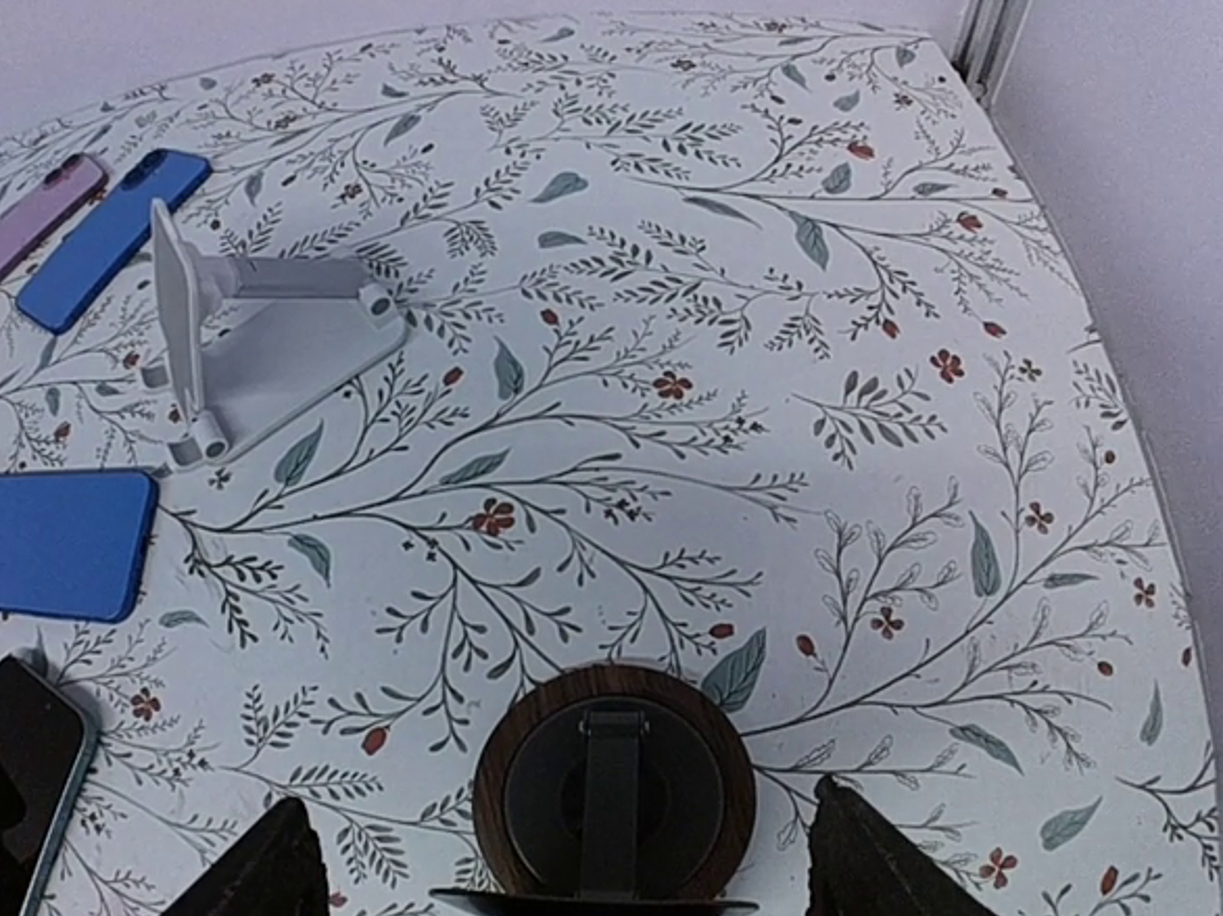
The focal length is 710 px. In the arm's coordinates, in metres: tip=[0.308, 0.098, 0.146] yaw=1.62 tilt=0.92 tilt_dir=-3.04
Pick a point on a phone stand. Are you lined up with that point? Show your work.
Phone stand: pixel (332, 322)
Going straight down, the gripper lands at: (597, 823)
Gap right in the picture ≈ -0.115 m
Gap up in the picture ≈ 0.213 m
Picture right, in the arm's axes = (cos(yaw), sin(yaw)) = (cos(1.62), sin(1.62)) = (-0.049, 0.999)
Picture up, in the arm's axes = (-sin(yaw), cos(yaw)) = (-0.999, -0.049)
Move = gap right × picture right + gap up × picture up = -0.115 × (-0.049, 0.999) + 0.213 × (-0.999, -0.049) = (-0.207, -0.125) m
Goal = tip + move = (0.308, 0.098) + (-0.207, -0.125) = (0.101, -0.027) m
Length of the move = √((-0.207)² + (-0.125)²) = 0.242 m
Lined up (within 0.02 m)? 0.242 ≥ 0.02, so no
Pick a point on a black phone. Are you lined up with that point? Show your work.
Black phone: pixel (30, 743)
Going straight down, the gripper lands at: (597, 823)
Gap right in the picture ≈ -0.236 m
Gap up in the picture ≈ 0.011 m
Picture right, in the arm's axes = (cos(yaw), sin(yaw)) = (cos(1.62), sin(1.62)) = (-0.049, 0.999)
Picture up, in the arm's axes = (-sin(yaw), cos(yaw)) = (-0.999, -0.049)
Move = gap right × picture right + gap up × picture up = -0.236 × (-0.049, 0.999) + 0.011 × (-0.999, -0.049) = (0.001, -0.236) m
Goal = tip + move = (0.308, 0.098) + (0.001, -0.236) = (0.309, -0.138) m
Length of the move = √(0.001² + (-0.236)²) = 0.236 m
Lined up (within 0.02 m)? 0.236 ≥ 0.02, so no
